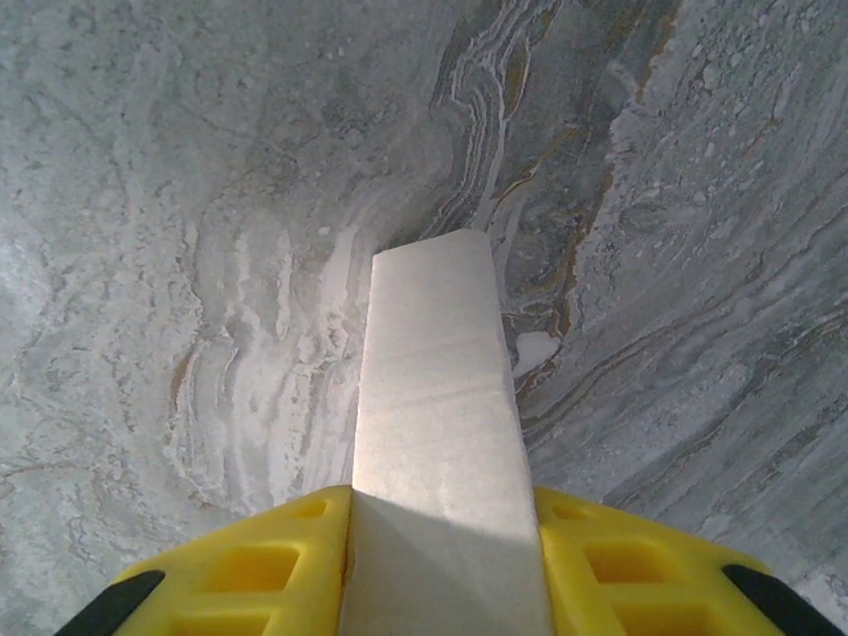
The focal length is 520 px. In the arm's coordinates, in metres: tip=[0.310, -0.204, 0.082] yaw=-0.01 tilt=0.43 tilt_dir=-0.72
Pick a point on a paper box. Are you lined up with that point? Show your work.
Paper box: at (437, 424)
Going straight down, the gripper lands at: (353, 287)
Offset right in the image: about 0.003 m
Offset up in the image: about 0.015 m (measured in the arm's xy plane; from this camera angle, the point appears below the landing spot)
Image right, in the arm's axes = (cos(yaw), sin(yaw)) = (cos(-0.01), sin(-0.01)) = (1.000, -0.010)
Image up, in the arm's axes = (-sin(yaw), cos(yaw)) = (0.010, 1.000)
Move = offset right * image right + offset up * image up = 0.003 * (1.000, -0.010) + 0.015 * (0.010, 1.000) = (0.003, 0.015) m
Target = tip + move = (0.310, -0.204) + (0.003, 0.015) = (0.313, -0.189) m
Distance to move = sqrt(0.003^2 + 0.015^2) = 0.015 m
Lined up (within 0.02 m)? 0.015 < 0.02, so yes
